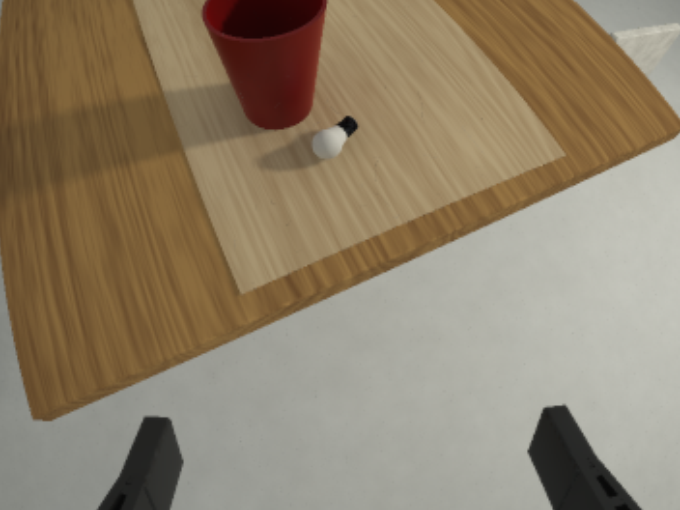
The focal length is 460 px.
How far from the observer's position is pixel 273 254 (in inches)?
12.48

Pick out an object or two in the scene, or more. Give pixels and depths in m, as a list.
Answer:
- bulb (333, 138): 0.329 m
- cup (271, 62): 0.275 m

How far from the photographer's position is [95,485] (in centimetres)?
105.1

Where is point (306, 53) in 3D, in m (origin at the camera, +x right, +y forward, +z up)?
(-0.022, 0.283, 0.134)

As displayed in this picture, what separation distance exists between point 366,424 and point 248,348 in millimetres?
382

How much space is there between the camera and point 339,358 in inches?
47.87

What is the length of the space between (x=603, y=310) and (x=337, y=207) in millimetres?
1286

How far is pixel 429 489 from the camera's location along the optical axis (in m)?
1.083

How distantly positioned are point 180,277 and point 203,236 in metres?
0.034

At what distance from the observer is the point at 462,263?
1.328 m

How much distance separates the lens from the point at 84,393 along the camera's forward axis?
0.908 ft

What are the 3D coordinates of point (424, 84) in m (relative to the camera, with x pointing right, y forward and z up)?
(0.074, 0.381, 0.152)

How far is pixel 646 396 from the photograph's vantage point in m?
1.175

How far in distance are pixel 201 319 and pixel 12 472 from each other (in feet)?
4.379

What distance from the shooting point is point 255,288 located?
12.15 inches
